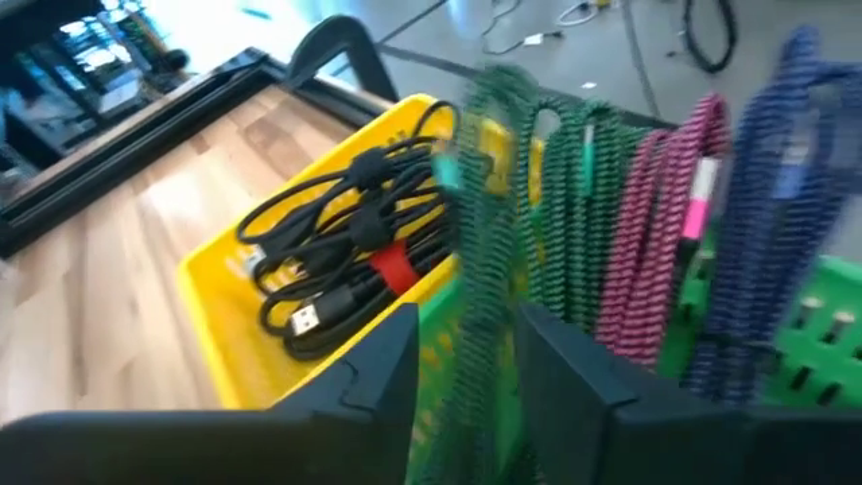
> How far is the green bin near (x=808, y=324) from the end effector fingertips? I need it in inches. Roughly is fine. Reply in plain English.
Something like 4 in.
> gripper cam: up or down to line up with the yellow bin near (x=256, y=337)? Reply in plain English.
Should be down.
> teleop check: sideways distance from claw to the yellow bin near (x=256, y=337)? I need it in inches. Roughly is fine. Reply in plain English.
4 in to the left, approximately.
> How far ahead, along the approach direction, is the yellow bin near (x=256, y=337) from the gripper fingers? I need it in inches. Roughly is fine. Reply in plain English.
It's 3 in.
